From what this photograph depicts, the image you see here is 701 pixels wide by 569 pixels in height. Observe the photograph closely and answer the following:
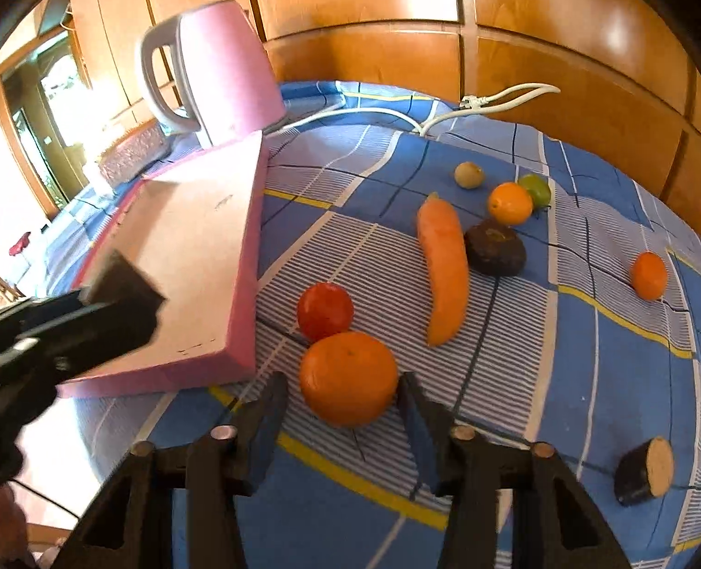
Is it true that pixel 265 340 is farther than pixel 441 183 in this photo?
No

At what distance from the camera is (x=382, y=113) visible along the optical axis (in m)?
0.371

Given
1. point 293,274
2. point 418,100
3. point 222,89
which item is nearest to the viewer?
point 293,274

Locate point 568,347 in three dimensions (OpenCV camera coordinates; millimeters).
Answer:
(128, 34, 126)

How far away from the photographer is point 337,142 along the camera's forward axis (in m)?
0.301

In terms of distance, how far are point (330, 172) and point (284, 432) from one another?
22.2cm

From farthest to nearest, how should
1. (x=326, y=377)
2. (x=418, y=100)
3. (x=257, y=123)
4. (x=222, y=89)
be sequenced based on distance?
(x=418, y=100) > (x=257, y=123) > (x=222, y=89) > (x=326, y=377)

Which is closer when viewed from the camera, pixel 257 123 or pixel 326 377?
pixel 326 377

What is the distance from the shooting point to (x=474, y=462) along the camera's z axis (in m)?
0.059

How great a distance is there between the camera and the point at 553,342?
0.130m

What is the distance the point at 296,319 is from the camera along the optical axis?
154 millimetres

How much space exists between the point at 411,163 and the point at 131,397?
30.2cm

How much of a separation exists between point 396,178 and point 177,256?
0.201m

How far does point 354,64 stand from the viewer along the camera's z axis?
0.380 metres

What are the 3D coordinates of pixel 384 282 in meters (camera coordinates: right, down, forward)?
(0.020, -0.001, 0.167)

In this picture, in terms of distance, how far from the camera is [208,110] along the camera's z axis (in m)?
0.296

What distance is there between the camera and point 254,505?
0.090 meters

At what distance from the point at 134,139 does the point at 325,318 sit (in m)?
0.561

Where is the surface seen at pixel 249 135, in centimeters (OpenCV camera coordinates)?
(-12.0, -18.4, 29.5)

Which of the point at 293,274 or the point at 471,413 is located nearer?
the point at 471,413

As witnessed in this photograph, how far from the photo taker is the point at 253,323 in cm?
14.2

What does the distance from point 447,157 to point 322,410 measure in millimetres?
260

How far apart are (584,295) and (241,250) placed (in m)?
0.223
